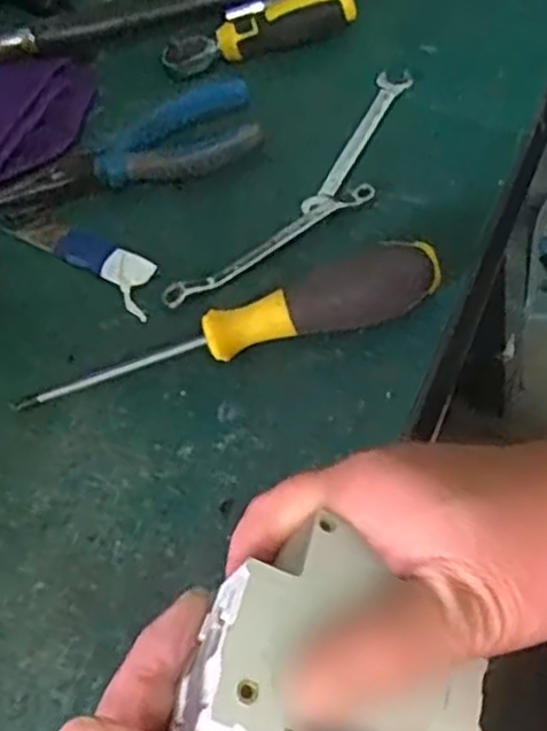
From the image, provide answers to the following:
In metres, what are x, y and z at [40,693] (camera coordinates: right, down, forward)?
(-0.089, 0.127, 0.329)

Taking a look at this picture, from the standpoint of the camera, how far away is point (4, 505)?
1.237ft

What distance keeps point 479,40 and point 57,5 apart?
11.67 inches

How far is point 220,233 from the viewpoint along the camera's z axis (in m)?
0.433

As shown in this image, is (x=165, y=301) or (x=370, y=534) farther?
(x=165, y=301)

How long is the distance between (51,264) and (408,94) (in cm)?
22.4

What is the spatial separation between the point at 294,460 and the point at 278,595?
0.144 m

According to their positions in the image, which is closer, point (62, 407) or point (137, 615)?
point (137, 615)

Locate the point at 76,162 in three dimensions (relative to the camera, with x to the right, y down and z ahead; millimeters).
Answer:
(-111, -116, 471)

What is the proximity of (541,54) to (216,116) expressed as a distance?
0.641 ft

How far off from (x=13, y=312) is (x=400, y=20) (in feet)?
0.972

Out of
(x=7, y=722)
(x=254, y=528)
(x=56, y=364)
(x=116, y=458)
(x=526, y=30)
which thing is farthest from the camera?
(x=526, y=30)

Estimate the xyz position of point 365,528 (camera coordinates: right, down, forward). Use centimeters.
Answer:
(2.7, 4.6, 23.0)

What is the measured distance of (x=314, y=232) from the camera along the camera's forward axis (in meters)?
0.417

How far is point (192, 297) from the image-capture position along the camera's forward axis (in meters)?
0.408

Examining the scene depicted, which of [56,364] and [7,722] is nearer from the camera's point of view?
[7,722]

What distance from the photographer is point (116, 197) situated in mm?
457

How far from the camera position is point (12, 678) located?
0.335 metres

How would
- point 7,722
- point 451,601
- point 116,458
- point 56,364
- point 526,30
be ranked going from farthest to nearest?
point 526,30, point 56,364, point 116,458, point 7,722, point 451,601

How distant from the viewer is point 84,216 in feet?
1.503

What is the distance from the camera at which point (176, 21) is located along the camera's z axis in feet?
1.740

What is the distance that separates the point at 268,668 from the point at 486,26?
42.3 cm

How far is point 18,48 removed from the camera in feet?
1.689
